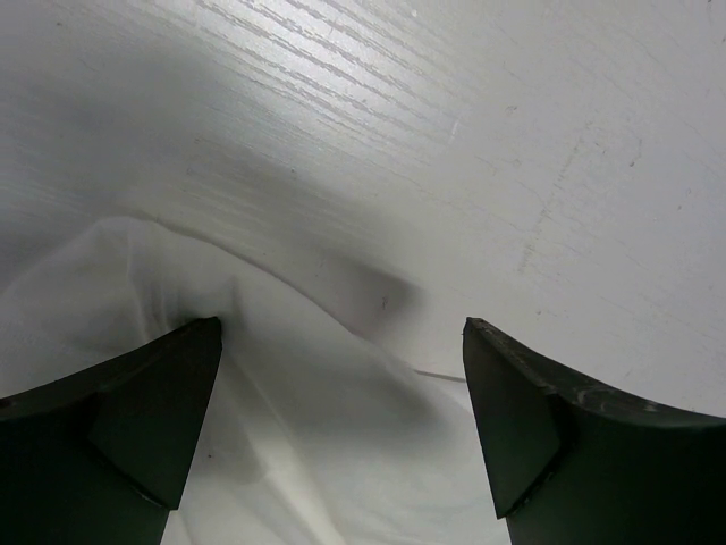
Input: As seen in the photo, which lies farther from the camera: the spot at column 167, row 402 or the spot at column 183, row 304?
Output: spot at column 183, row 304
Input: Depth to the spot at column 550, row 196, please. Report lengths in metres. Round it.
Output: 0.18
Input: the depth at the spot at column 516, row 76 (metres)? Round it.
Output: 0.15
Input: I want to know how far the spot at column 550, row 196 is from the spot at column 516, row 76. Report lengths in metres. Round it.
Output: 0.05
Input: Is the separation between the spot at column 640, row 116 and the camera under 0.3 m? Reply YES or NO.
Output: YES
